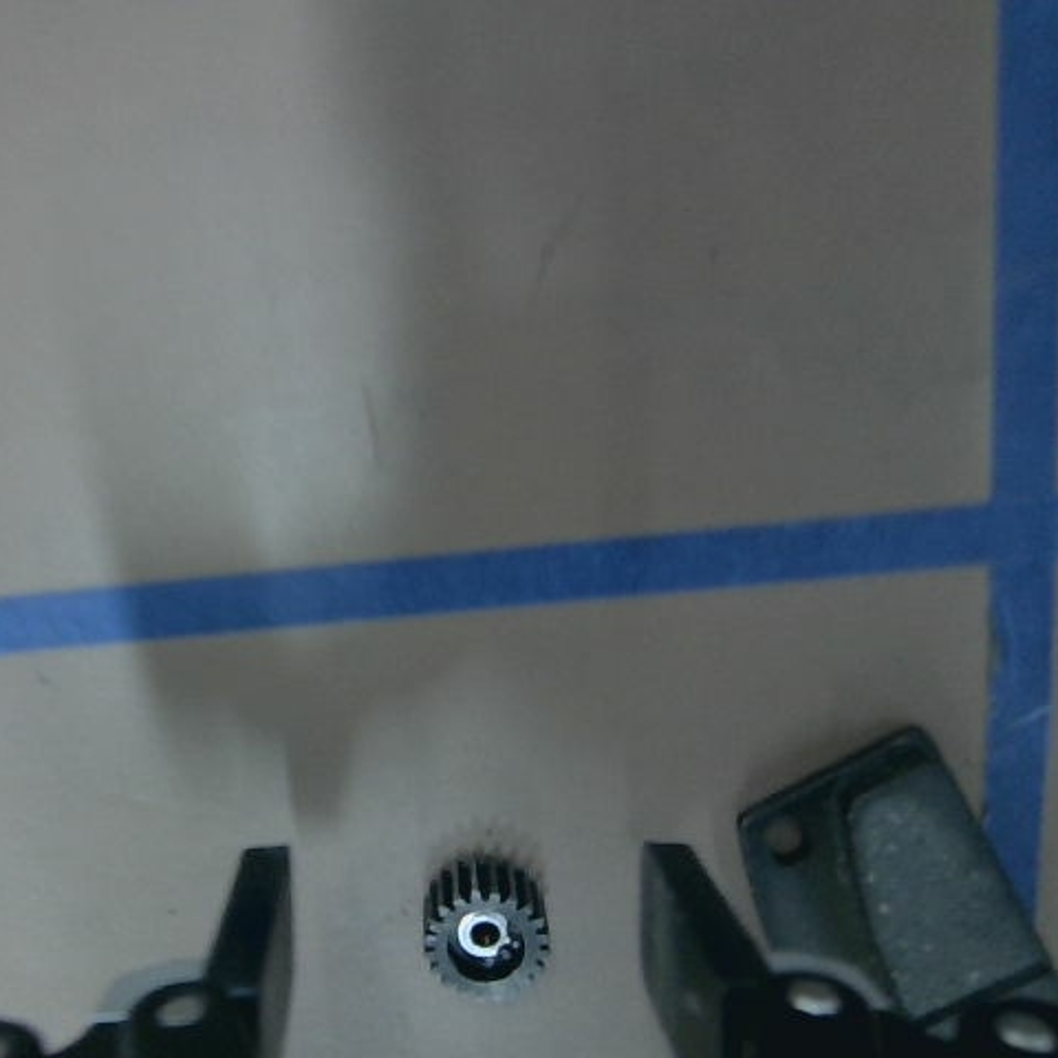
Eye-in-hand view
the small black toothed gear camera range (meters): 0.174
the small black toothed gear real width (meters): 0.021
